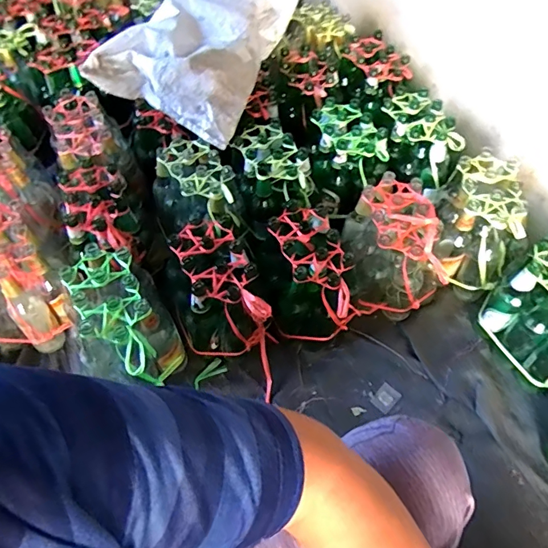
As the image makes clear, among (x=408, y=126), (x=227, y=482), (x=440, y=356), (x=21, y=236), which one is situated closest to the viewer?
(x=227, y=482)

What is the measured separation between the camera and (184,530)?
0.24m

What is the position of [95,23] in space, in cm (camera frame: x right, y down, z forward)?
(-55.5, -77.9, 136.3)

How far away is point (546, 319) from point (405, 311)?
280mm

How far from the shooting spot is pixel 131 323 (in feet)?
2.66

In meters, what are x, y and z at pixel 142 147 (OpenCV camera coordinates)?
(-0.377, -0.363, 1.262)

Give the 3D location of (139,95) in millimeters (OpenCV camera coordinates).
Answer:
(-346, -457, 1126)

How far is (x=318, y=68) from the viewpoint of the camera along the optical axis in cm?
130.0

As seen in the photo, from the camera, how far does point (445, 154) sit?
3.629 ft

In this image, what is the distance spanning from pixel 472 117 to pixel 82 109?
1.04 metres

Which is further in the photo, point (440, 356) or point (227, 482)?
point (440, 356)

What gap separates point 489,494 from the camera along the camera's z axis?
2.868ft

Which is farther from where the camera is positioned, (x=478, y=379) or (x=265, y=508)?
(x=478, y=379)

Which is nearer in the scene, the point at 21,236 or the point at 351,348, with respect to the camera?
the point at 21,236

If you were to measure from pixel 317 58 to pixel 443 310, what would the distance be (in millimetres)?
810

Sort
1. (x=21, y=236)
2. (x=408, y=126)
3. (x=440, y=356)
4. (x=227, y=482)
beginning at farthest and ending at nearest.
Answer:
(x=408, y=126) > (x=440, y=356) > (x=21, y=236) > (x=227, y=482)

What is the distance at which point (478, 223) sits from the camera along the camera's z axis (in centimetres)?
103.6

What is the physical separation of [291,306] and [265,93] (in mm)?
639

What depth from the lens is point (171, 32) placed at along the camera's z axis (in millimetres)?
1083

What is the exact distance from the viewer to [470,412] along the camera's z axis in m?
0.93

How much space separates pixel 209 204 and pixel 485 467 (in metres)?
0.82

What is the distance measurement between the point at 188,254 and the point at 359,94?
782mm

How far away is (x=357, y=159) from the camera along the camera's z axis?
3.638 ft
